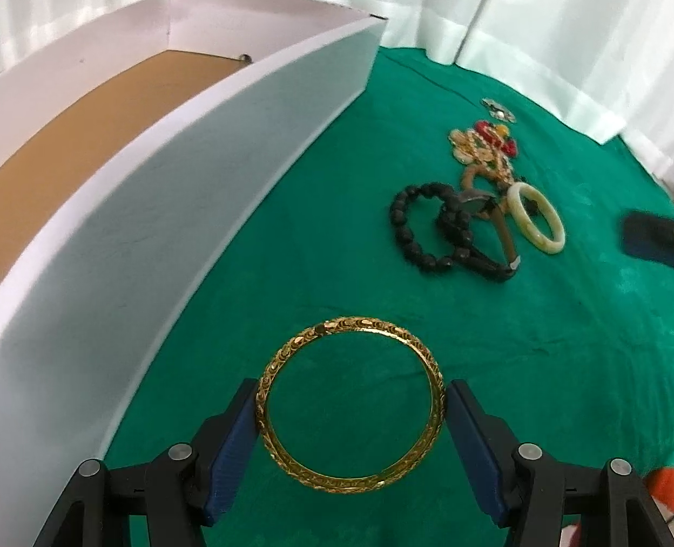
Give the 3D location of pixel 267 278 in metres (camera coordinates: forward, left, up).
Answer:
(0.192, 0.041, -0.002)

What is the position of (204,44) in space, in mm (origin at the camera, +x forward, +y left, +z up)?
(350, 182, 315)

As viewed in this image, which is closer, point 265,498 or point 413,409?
point 265,498

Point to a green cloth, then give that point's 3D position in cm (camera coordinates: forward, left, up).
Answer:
(545, 353), at (19.9, -14.8, -5.4)

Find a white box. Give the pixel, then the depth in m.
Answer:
[151, 245], 0.121 m

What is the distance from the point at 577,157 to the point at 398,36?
38.0cm

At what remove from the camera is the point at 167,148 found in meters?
0.103

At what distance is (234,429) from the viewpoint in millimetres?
84

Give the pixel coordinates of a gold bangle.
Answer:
(351, 407)

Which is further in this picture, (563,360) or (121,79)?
(121,79)

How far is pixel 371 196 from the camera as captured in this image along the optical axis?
0.252 m

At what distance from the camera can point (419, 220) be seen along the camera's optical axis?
0.812 feet

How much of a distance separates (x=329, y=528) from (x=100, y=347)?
129 millimetres

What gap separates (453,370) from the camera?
17.9 centimetres

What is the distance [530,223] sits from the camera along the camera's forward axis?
26.0cm

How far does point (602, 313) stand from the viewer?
0.240m

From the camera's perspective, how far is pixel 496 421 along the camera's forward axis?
0.083 metres

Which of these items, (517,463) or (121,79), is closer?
(517,463)

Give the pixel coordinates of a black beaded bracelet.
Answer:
(418, 228)

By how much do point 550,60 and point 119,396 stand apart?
81.5 centimetres

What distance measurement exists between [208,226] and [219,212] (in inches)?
0.42
